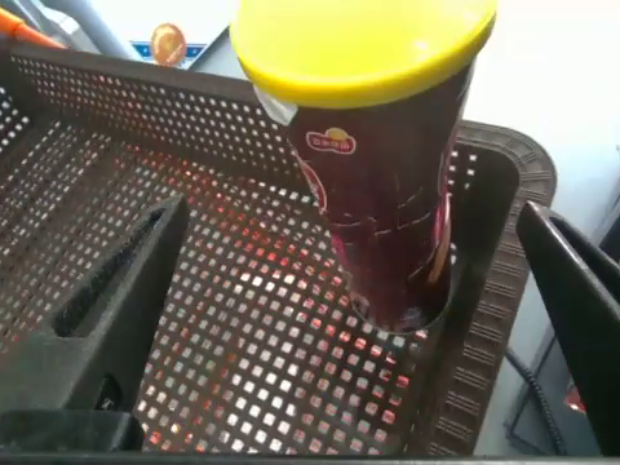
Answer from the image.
Q: Measure how far the point at [398, 366] and the point at [257, 315] are from each other. [cm]
A: 11.3 cm
Q: Is there a can in this image?
A: yep
